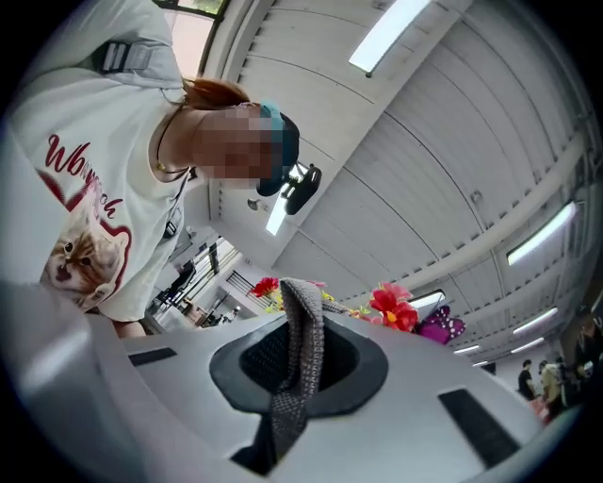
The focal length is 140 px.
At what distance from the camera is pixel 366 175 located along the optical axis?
149.5 centimetres

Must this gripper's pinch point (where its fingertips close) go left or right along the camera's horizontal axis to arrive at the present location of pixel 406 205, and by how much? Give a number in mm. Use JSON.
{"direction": "right", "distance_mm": 1251}

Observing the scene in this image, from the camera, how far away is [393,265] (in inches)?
82.03

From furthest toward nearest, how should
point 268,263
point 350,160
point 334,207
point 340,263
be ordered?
point 268,263
point 340,263
point 334,207
point 350,160

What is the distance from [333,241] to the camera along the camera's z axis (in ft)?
7.634

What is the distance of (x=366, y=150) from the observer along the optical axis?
4.342 ft

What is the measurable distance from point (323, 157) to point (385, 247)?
1.541 meters

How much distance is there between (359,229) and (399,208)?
613 mm

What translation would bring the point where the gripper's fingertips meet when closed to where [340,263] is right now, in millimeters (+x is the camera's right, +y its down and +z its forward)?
(698, 380, 2469)

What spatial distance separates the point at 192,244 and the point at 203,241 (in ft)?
4.185

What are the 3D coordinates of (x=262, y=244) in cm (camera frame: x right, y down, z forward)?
(-96.3, 10.6, 328.5)

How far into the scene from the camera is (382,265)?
2.178 m

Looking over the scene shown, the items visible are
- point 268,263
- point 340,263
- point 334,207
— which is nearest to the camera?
point 334,207

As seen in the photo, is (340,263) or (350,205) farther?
(340,263)

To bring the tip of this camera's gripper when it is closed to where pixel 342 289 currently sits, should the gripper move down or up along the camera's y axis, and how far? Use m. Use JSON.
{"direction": "down", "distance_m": 1.048}

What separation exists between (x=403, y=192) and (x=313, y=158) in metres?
1.164

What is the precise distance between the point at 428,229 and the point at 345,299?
2.468 m

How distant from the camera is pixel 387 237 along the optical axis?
1.848m

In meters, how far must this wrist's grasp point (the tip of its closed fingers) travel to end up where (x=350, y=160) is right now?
1.759

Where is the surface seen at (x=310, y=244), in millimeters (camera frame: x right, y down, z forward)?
(132, 83, 2609)

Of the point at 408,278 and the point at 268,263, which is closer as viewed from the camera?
the point at 408,278

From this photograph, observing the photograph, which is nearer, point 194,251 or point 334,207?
point 334,207

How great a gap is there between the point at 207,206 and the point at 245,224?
1.069 meters

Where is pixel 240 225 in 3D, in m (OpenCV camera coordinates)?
(-1.490, -0.342, 3.228)

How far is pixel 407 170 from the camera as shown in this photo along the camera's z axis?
1251mm

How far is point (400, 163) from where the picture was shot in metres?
1.246

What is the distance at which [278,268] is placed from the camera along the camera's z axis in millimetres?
3638
